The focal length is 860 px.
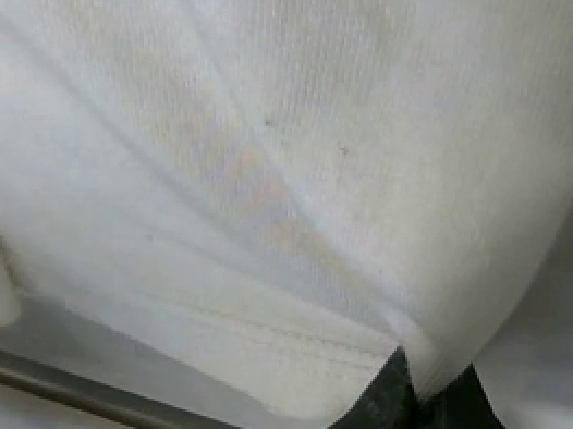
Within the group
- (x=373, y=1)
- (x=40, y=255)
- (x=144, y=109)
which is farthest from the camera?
(x=40, y=255)

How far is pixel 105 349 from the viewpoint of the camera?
22.0cm

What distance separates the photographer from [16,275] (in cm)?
21.2

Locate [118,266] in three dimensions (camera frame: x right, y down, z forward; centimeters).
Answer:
(-3.3, 1.1, 18.1)

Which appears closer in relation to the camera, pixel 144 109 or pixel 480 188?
pixel 480 188

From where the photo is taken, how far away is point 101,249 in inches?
7.07

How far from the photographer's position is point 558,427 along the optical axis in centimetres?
14.7

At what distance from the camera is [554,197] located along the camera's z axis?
101 millimetres

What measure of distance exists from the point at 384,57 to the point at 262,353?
88 millimetres

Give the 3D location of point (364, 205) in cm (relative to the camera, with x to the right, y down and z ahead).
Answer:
(1.1, -0.1, 12.2)

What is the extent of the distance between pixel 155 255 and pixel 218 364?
1.39 inches

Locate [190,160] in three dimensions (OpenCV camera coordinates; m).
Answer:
(-0.014, -0.008, 0.138)

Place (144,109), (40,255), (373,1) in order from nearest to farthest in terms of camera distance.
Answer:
(373,1) → (144,109) → (40,255)

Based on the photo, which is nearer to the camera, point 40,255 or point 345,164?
point 345,164

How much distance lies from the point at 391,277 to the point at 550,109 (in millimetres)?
41

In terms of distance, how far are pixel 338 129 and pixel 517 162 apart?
0.087 ft

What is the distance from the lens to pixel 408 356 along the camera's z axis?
0.437ft

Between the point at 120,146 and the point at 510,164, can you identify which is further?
the point at 120,146

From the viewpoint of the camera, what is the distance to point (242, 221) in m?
0.14

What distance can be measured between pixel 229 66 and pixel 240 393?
0.328 ft

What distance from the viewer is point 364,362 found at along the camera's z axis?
0.520 ft

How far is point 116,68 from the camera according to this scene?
0.14m
